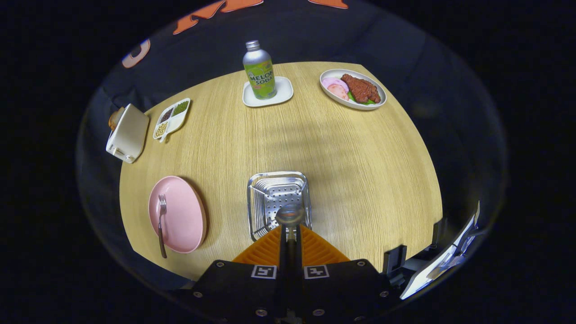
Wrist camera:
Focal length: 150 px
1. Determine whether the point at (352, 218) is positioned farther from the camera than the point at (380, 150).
no
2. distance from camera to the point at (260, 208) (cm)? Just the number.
26.4
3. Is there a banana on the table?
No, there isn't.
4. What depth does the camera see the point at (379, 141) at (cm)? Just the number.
30.8
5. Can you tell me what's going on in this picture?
A gripper reaches over a light wooden table that holds a metal basket-like tray, a pink plate with a fork, a green-labelled bottle on a white dish, and a plate of food.
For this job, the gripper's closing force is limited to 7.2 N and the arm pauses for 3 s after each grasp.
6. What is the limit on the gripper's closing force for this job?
7.2 N
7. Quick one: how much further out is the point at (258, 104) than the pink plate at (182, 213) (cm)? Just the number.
9.1
